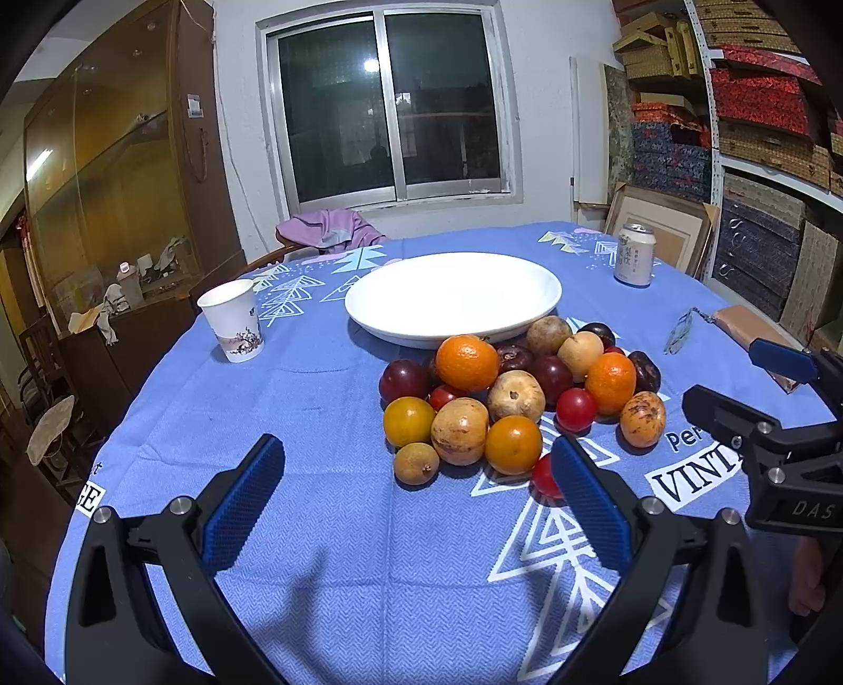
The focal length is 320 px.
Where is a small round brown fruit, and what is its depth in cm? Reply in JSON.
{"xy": [414, 465], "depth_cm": 19.0}
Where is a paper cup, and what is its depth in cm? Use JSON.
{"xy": [229, 307], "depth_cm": 31.4}
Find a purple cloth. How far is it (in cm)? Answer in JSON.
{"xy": [329, 229], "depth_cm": 114.4}
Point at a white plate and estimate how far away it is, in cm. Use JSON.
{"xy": [431, 298], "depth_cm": 42.3}
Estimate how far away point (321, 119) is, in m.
1.25
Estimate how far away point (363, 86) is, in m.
1.18
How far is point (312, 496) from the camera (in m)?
0.20
